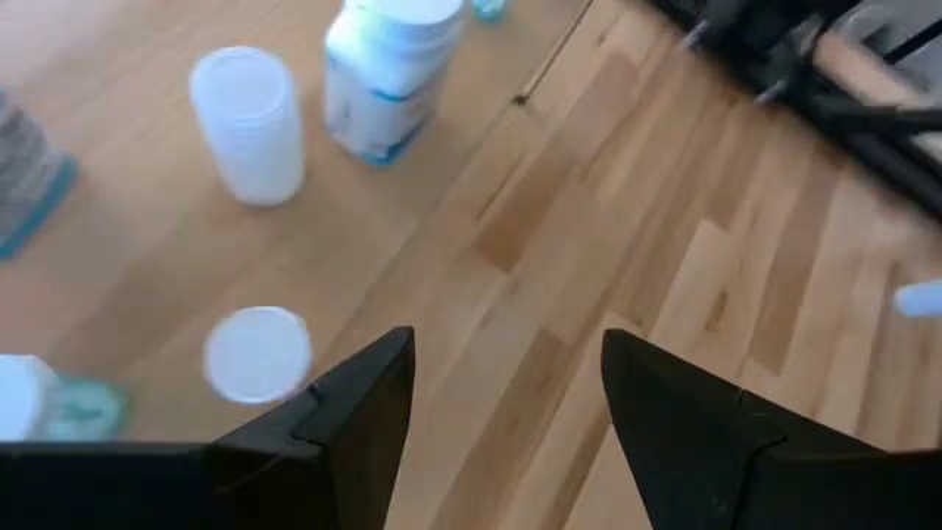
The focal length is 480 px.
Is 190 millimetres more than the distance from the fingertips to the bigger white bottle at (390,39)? Yes.
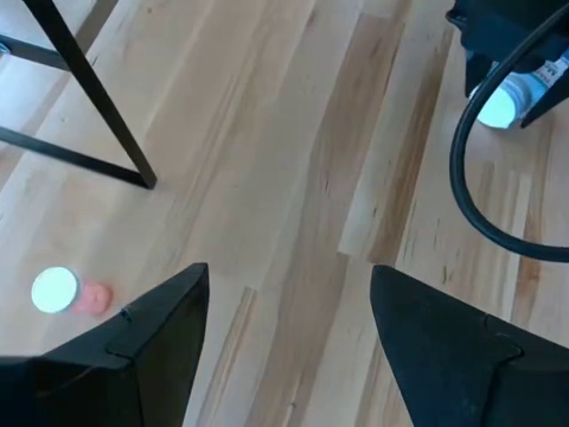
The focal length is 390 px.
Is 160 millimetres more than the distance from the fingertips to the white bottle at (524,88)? No.
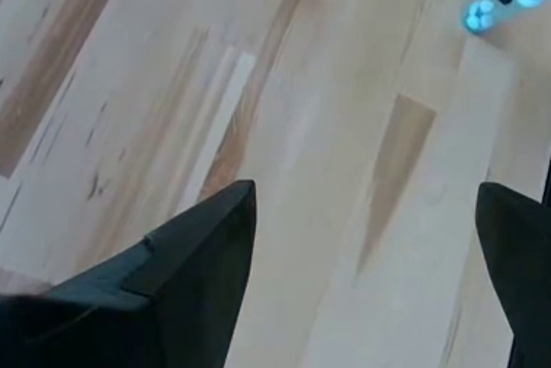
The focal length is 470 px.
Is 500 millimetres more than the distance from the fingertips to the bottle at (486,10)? Yes.
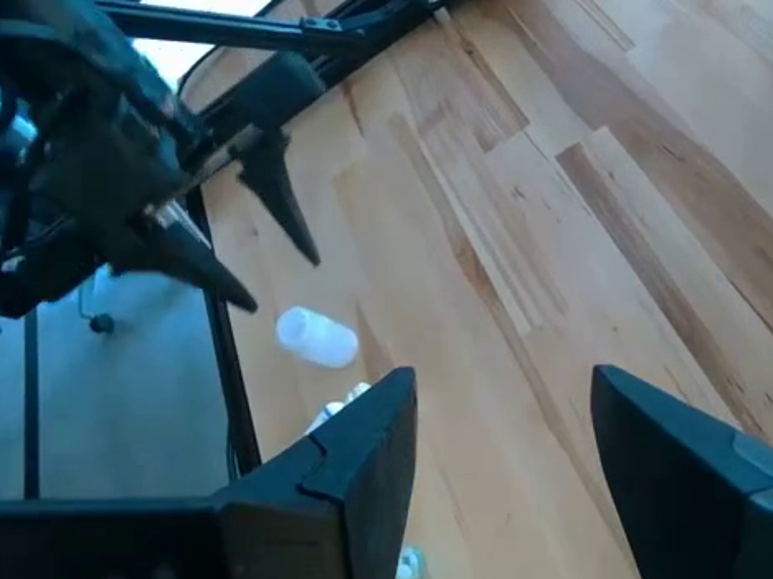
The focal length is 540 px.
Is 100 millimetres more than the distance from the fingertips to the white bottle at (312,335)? No.
